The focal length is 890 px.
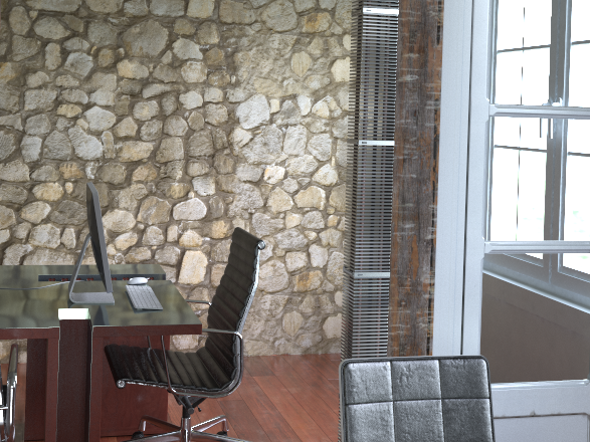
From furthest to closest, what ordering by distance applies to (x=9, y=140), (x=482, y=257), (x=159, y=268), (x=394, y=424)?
(x=9, y=140), (x=159, y=268), (x=482, y=257), (x=394, y=424)

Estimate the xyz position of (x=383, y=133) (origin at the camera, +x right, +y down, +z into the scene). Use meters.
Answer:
(0.27, -0.27, 2.70)

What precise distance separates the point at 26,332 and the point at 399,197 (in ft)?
5.00

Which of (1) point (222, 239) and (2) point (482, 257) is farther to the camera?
(1) point (222, 239)

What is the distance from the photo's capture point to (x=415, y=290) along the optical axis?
279 centimetres

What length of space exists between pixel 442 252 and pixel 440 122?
404mm

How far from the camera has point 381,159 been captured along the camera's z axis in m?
2.69

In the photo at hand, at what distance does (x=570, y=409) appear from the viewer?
3000 mm

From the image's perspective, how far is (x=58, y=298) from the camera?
12.6 feet

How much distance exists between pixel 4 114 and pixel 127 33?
2.89ft

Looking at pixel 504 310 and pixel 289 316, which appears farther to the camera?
pixel 289 316

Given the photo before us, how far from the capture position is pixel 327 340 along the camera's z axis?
5.95m

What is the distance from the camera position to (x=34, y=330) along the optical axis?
3340 millimetres

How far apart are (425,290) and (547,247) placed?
1.43 feet

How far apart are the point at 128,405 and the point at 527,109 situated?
8.07 feet

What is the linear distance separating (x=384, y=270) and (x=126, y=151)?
303 centimetres

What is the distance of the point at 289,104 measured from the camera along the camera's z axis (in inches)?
223

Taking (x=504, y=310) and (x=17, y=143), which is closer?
(x=504, y=310)

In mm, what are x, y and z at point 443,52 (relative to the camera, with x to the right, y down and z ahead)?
(459, -518, 2728)

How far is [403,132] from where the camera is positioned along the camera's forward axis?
271cm

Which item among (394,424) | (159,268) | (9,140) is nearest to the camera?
(394,424)

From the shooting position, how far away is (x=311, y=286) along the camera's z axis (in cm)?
586

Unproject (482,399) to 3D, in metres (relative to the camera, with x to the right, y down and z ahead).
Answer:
(0.51, 0.48, 2.52)
